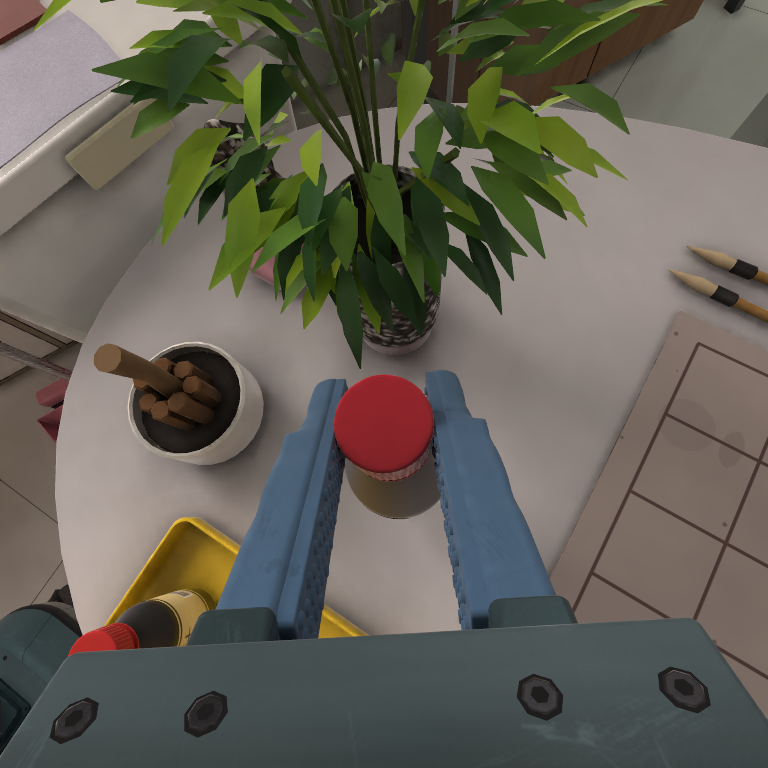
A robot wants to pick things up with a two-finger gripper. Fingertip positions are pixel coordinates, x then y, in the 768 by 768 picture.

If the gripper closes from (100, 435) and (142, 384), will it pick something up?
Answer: No

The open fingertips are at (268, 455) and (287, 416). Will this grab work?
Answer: No

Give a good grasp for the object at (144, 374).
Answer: [[121, 400], [156, 346]]

